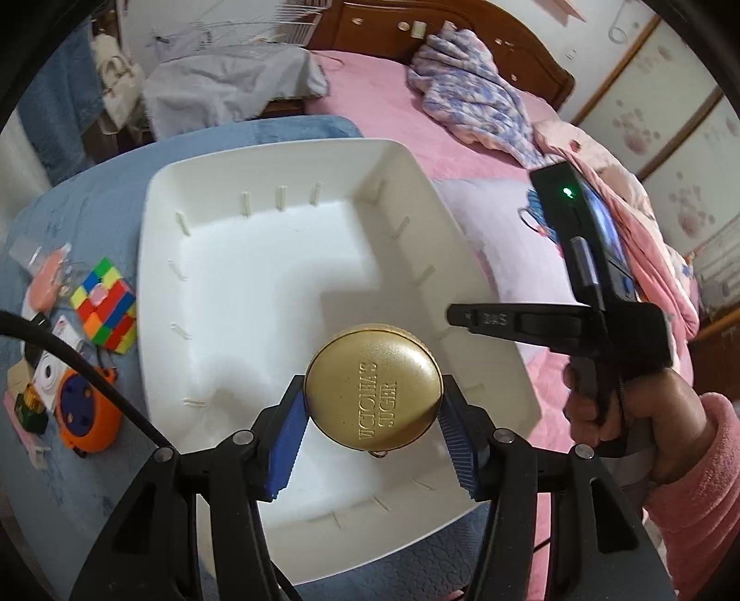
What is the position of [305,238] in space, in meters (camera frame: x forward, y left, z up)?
(0.279, 0.066, 0.073)

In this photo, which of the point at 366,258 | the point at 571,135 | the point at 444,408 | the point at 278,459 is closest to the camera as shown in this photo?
the point at 278,459

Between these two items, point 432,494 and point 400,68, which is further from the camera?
point 400,68

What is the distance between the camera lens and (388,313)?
0.271m

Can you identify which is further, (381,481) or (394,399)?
(381,481)

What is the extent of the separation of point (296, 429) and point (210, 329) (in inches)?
6.75

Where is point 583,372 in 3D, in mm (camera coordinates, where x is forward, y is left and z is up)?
(121, -117, -35)

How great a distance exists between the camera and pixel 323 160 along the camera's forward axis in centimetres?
24.5

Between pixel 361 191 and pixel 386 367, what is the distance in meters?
0.253

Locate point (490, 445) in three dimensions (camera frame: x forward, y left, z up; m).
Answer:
(0.073, -0.036, -0.041)

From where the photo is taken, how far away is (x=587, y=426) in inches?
4.50

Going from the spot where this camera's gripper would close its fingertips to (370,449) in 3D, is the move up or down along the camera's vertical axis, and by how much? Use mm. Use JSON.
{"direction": "down", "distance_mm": 23}

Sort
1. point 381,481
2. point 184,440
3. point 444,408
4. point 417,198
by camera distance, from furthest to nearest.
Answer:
point 417,198, point 381,481, point 184,440, point 444,408

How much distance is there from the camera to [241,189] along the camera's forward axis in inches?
9.27

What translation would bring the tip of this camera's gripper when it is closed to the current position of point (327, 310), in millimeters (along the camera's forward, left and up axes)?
(125, 39, 34)

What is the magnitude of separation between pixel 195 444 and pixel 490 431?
0.634 feet

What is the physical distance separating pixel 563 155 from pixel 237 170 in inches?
46.80

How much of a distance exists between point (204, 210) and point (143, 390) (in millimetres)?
181

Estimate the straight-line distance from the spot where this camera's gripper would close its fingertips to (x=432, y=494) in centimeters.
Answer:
12.7

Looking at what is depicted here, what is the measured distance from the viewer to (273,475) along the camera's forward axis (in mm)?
66

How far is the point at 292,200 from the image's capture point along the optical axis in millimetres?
278

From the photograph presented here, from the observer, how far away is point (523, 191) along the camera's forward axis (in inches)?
18.76

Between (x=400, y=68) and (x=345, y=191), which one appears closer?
(x=345, y=191)

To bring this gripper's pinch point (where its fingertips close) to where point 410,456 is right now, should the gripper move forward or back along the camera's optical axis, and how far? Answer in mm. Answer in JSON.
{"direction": "forward", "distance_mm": 92}

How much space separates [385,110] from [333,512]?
855mm

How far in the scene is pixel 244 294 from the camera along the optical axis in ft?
0.787

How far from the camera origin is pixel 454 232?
222 mm
